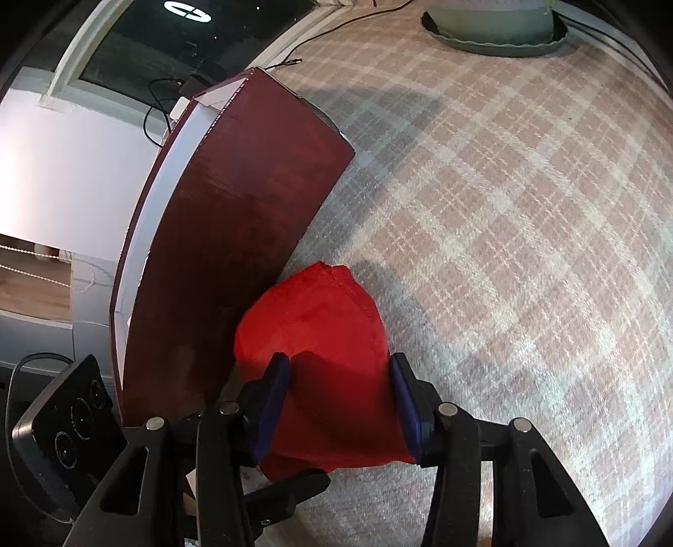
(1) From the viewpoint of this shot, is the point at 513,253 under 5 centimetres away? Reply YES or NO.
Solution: NO.
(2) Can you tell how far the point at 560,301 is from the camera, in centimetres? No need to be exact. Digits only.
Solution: 9
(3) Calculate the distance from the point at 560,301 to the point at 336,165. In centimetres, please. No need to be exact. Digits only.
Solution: 17
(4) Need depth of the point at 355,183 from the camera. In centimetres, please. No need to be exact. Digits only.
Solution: 18
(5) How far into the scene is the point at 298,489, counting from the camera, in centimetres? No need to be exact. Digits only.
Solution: 10
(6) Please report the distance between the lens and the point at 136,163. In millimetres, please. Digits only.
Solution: 318
